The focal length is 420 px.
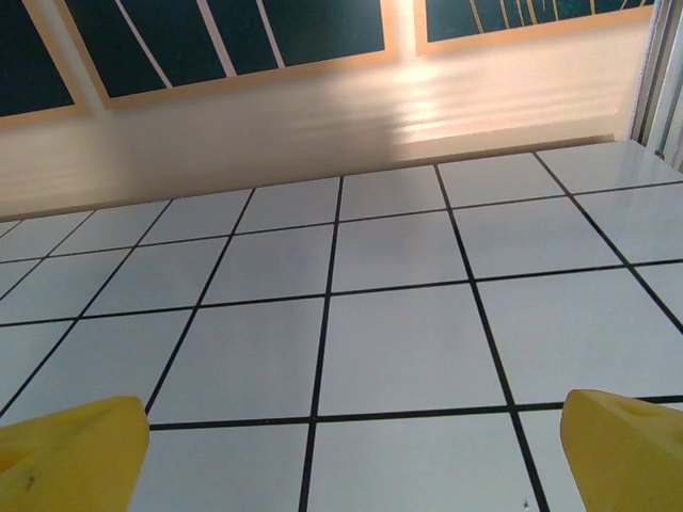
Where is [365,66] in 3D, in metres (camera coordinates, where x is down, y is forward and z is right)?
(-0.200, 0.434, 0.025)

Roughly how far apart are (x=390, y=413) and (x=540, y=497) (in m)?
0.07

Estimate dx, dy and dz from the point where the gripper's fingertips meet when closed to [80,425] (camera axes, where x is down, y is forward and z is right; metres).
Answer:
(-0.004, -0.017, -0.049)

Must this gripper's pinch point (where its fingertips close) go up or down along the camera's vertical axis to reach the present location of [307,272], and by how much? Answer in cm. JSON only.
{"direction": "up", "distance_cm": 2.5}

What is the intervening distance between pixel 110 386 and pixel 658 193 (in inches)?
16.77

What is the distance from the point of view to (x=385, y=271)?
12.25 inches

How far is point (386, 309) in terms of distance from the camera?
27.7 centimetres

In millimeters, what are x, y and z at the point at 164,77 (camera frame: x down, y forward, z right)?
(-197, 450, -190)

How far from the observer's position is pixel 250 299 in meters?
0.31

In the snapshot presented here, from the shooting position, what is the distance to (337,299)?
11.58 inches

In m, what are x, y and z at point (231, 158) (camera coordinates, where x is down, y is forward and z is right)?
(-0.120, 0.496, -0.130)

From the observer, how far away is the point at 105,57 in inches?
17.41

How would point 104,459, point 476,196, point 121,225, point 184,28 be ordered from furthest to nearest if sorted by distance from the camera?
point 121,225 → point 184,28 → point 476,196 → point 104,459

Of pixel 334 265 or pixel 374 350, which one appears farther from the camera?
pixel 334 265

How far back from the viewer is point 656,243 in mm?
285

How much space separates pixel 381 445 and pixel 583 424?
0.436ft

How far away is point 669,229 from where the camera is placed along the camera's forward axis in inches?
11.64

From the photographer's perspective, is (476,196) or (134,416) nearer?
(134,416)

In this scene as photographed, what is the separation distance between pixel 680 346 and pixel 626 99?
0.33 meters

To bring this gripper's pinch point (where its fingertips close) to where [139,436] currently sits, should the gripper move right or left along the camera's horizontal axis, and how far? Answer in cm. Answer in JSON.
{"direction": "left", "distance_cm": 4.6}

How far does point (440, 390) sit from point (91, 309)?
277 millimetres

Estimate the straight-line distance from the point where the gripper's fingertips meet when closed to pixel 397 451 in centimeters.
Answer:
12.0

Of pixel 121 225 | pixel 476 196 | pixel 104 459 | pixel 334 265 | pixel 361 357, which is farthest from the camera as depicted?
pixel 121 225

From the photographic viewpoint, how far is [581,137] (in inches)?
18.12

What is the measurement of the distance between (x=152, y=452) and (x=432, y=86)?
40.9 centimetres

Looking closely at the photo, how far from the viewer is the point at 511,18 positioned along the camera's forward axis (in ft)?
1.32

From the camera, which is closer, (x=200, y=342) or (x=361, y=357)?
(x=361, y=357)
